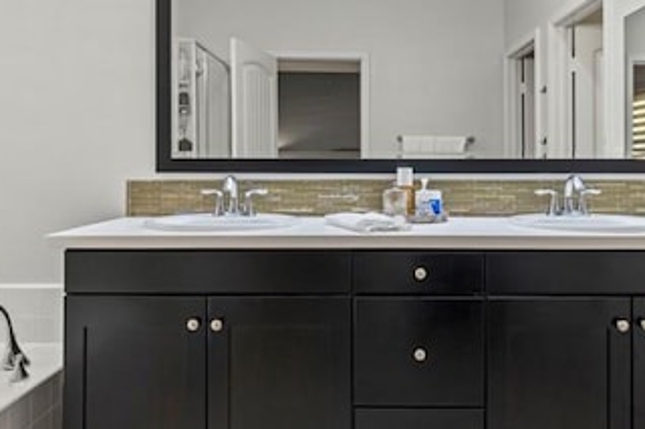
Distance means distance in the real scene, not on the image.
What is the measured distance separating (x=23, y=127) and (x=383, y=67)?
127 cm

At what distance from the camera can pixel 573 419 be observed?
2.02 m

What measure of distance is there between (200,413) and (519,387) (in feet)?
2.83

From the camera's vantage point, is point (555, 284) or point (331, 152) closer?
point (555, 284)

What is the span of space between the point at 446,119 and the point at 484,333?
851mm

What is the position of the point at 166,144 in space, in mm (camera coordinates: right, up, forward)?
(-541, 248, 2618)

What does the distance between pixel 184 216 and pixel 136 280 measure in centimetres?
51

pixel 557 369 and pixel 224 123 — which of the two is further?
pixel 224 123

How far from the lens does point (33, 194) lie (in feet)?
8.67

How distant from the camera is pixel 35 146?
8.63ft

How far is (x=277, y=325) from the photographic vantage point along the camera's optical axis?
2.06 metres

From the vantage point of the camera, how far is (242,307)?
81.0 inches

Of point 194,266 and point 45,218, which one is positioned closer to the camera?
point 194,266

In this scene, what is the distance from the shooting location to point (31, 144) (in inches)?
104

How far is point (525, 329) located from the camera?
6.63ft

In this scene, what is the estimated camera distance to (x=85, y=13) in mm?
2596

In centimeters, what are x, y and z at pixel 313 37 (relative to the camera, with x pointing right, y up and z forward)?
(-3, 62, 256)

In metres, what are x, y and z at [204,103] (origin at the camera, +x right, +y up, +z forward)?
(-0.41, 0.39, 2.60)

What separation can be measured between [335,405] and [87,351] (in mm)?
686

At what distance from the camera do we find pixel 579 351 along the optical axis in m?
2.01

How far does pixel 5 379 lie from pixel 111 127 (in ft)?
2.89
